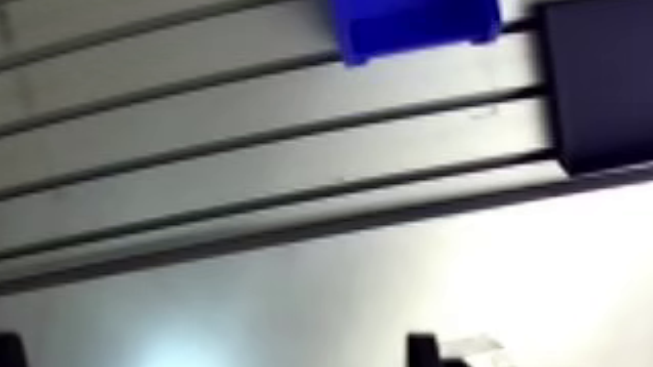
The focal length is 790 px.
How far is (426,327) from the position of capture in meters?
0.610

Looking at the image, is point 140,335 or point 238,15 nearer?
point 238,15

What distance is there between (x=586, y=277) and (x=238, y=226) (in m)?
0.276

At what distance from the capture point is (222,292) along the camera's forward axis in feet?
1.983

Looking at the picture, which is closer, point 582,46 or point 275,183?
point 582,46

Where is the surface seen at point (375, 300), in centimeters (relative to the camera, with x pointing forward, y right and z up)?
(60.3, 3.8, -9.0)

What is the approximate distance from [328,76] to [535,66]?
0.150 meters

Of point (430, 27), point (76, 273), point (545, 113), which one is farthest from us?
point (76, 273)

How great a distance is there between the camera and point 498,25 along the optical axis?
1.580 feet

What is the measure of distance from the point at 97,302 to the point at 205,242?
103mm

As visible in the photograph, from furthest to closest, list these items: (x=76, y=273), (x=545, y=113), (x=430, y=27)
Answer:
(x=76, y=273) > (x=545, y=113) > (x=430, y=27)

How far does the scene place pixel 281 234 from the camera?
0.596m

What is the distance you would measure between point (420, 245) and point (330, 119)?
116 millimetres

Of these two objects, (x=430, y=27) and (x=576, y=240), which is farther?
(x=576, y=240)

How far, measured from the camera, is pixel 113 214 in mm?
596

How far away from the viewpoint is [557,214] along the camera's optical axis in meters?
0.580

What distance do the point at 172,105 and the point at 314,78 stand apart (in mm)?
105

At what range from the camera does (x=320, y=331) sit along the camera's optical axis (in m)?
0.613

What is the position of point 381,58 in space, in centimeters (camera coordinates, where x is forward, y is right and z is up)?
(55.6, 3.9, 8.9)

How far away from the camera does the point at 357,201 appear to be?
59.2 cm

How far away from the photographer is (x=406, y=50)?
0.513 m

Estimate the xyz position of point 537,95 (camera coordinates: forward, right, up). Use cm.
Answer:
(57.1, 15.7, 6.7)

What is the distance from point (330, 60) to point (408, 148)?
8.6cm
